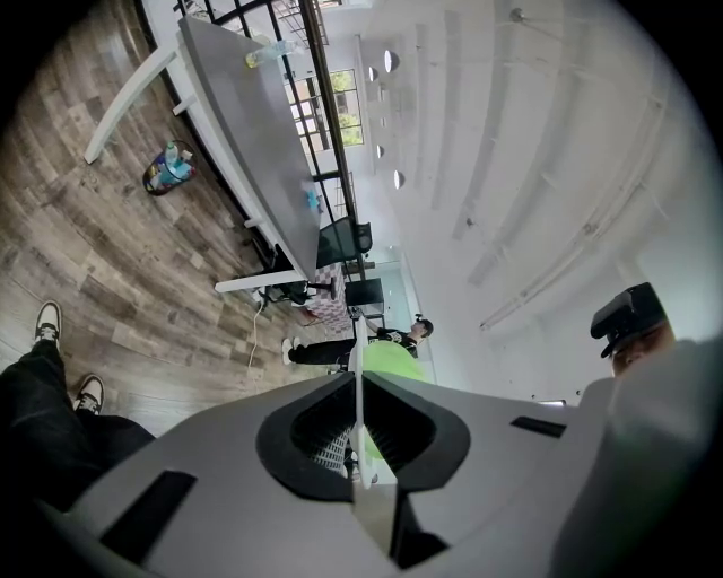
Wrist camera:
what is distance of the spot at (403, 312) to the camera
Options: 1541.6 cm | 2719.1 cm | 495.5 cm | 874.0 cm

495.5 cm

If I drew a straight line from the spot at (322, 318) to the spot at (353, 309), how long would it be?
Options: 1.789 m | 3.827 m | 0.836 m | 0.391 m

0.391 m

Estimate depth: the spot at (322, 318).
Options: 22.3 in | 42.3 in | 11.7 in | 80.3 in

80.3 in

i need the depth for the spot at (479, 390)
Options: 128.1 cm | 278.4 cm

278.4 cm

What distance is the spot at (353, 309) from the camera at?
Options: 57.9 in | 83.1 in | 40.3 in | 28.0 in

83.1 in

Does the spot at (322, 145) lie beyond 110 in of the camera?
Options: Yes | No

Yes

